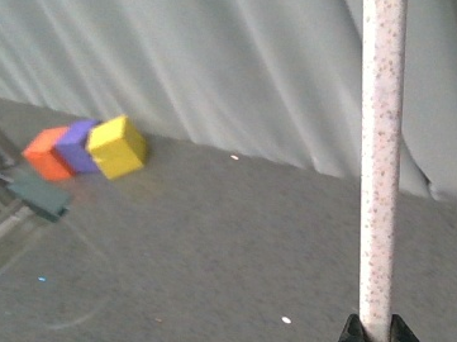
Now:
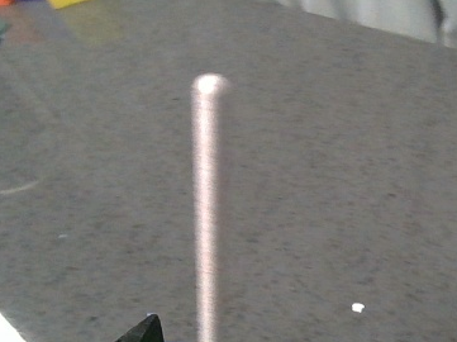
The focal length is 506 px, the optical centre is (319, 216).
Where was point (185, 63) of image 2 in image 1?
[219, 226]
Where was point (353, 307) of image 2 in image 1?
out of view
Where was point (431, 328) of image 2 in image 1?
out of view
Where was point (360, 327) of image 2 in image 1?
out of view
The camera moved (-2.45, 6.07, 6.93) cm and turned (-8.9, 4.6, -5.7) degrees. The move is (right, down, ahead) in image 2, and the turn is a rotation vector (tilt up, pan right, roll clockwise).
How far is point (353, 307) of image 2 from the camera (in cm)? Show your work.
Same point in image 1: out of view, so can't triangulate
Depth: about 30.2 cm
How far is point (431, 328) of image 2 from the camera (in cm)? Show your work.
Same point in image 1: out of view, so can't triangulate
Depth: about 28.5 cm
